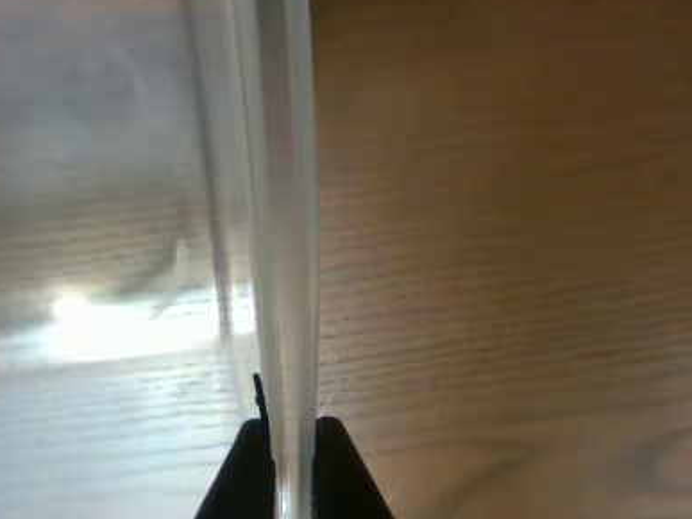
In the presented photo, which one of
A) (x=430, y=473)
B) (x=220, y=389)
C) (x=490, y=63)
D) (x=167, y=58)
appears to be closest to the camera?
(x=167, y=58)

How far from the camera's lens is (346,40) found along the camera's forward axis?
0.165 m

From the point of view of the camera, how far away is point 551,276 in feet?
0.710

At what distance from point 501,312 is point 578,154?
0.198ft

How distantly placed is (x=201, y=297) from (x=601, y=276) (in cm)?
14.5

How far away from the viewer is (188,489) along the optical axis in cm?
21.9

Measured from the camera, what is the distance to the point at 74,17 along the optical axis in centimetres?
14.4

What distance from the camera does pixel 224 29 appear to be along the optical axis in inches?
6.13

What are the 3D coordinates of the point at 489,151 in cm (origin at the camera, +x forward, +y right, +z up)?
(19.0, 4.5, 3.4)

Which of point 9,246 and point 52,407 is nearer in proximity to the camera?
point 9,246

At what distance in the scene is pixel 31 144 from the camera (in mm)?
154

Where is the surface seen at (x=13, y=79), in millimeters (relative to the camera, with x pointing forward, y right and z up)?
(146, -89, 48)

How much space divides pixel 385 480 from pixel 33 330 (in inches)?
5.83

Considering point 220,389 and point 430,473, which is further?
point 430,473

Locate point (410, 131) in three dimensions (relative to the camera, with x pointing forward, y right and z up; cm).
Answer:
(18.1, 1.9, 3.9)

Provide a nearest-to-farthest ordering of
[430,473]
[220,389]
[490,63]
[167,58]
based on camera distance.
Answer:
1. [167,58]
2. [490,63]
3. [220,389]
4. [430,473]

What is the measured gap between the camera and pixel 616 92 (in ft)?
0.630

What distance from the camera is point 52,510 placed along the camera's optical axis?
208 mm

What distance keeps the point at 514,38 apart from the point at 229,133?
3.50 inches

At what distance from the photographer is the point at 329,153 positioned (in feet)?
0.581

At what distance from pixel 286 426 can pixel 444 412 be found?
0.204ft

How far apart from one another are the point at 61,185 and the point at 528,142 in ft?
0.475

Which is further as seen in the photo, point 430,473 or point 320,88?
point 430,473
